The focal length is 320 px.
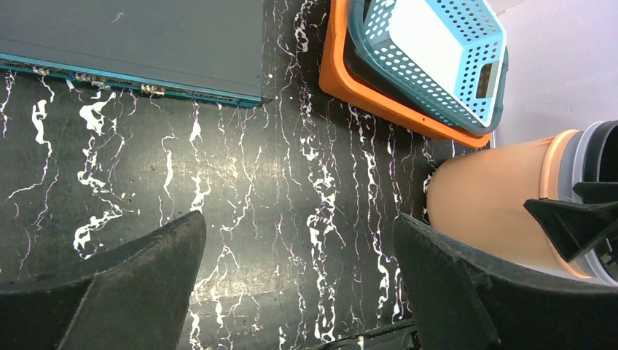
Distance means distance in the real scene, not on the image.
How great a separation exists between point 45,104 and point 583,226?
61.2 centimetres

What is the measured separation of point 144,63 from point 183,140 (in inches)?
4.26

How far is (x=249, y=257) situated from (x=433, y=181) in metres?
0.419

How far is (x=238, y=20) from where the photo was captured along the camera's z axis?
1.475 feet

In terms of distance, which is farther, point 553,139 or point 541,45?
point 541,45

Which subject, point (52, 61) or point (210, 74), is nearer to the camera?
point (52, 61)

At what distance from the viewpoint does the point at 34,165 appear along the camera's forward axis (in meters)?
0.361

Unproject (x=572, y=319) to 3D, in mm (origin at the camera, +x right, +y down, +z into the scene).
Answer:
(44, 23, 51)

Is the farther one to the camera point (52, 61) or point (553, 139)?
point (553, 139)

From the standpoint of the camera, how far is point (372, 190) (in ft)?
1.970

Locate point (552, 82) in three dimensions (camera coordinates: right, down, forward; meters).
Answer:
(0.593, -0.227, 0.742)

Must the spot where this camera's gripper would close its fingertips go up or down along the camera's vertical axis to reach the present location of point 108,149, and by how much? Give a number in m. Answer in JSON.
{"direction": "up", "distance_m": 0.055}

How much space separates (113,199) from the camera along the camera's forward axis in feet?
1.301

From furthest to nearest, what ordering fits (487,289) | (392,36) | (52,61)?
1. (392,36)
2. (52,61)
3. (487,289)

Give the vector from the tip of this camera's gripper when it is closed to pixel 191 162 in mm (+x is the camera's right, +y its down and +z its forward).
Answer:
(-157, -40, 297)

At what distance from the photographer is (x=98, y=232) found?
0.387m

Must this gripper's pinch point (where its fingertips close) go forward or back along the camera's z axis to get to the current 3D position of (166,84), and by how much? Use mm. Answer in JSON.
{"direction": "forward", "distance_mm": 248}

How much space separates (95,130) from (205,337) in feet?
1.022

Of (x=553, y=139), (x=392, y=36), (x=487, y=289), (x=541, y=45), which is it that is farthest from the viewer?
(x=541, y=45)

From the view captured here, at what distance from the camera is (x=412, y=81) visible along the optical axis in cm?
47.9

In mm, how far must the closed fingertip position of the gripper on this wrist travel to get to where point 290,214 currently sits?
367

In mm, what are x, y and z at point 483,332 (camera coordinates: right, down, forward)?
(43, 37, 74)

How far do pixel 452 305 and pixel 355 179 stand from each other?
0.497m

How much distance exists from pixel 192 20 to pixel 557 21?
82.7cm

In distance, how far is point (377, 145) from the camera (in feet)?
2.021

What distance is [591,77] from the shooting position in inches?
26.72

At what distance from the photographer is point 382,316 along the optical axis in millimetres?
590
